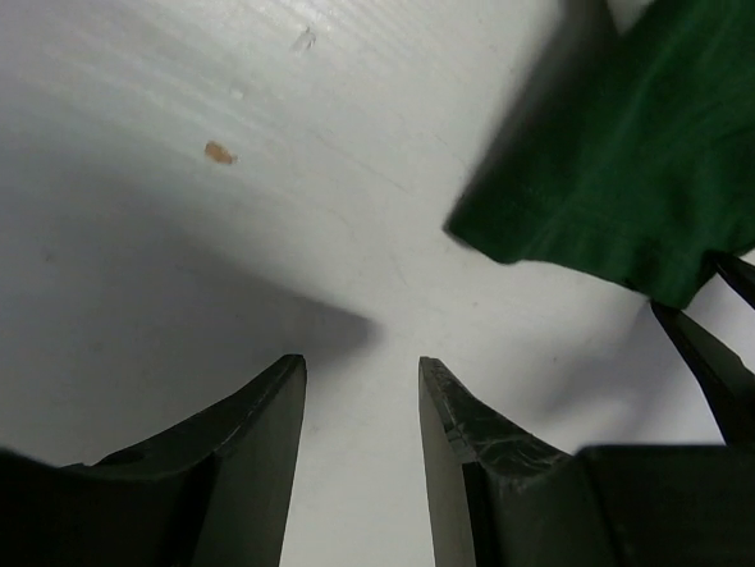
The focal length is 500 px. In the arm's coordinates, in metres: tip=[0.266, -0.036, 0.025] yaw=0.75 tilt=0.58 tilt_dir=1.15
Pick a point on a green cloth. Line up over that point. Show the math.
Green cloth: at (664, 165)
Spot straight below the gripper: (338, 341)
Gap right in the picture ≈ 0.125 m
Gap up in the picture ≈ 0.037 m
Picture right, in the arm's axes = (cos(yaw), sin(yaw)) = (cos(0.75), sin(0.75)) = (0.732, 0.682)
Picture up, in the arm's axes = (-sin(yaw), cos(yaw)) = (-0.682, 0.732)
Move = gap right × picture right + gap up × picture up = 0.125 × (0.732, 0.682) + 0.037 × (-0.682, 0.732) = (0.066, 0.112) m
Target = tip + move = (0.266, -0.036) + (0.066, 0.112) = (0.332, 0.076) m
Distance to move = √(0.066² + 0.112²) = 0.130 m
Lined up before the move (within 0.02 m)? 0.130 ≥ 0.02, so no
